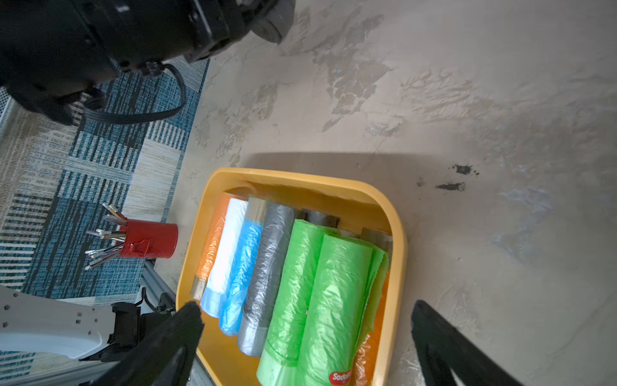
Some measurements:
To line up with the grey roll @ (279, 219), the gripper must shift left.
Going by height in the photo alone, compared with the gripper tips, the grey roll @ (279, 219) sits higher.
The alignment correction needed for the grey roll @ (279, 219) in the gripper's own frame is 0.029 m to the left and 0.044 m down.
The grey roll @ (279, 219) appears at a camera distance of 0.239 m.
